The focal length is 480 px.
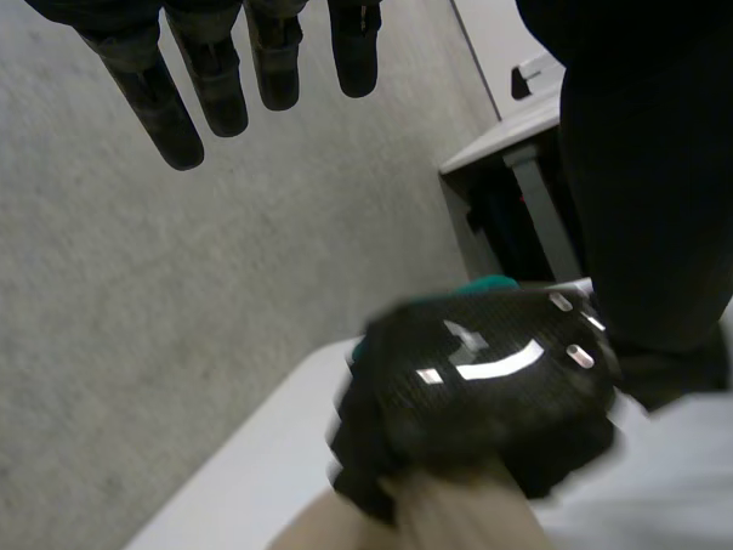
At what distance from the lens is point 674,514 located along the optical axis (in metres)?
0.306

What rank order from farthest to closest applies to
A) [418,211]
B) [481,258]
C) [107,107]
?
[481,258]
[418,211]
[107,107]

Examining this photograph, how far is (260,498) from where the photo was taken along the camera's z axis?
550 millimetres

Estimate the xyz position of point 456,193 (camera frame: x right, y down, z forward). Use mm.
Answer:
(347, -313, 1830)

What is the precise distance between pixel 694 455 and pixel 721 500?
1.62 inches

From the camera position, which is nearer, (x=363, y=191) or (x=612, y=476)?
(x=612, y=476)

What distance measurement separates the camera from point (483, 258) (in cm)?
188.2

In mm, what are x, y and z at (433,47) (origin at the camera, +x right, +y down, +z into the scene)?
(292, -983, 2053)

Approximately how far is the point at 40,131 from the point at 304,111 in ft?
2.046

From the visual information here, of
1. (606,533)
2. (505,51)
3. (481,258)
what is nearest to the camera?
(606,533)

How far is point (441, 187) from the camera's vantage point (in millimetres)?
1726

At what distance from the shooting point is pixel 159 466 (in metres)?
0.658

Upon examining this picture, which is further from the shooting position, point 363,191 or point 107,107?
point 363,191

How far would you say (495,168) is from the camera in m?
1.795

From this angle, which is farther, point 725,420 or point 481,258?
point 481,258

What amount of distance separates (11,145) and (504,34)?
230.4 centimetres

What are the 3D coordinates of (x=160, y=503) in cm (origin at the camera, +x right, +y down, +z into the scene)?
(-28.1, 31.2, 64.7)

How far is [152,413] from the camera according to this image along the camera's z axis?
67.1cm

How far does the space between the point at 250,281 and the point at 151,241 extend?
19.7 centimetres

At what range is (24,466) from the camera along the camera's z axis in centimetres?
53.8

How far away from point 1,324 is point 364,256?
0.785 m

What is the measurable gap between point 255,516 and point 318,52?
3.824 ft

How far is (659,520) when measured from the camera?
0.307 metres
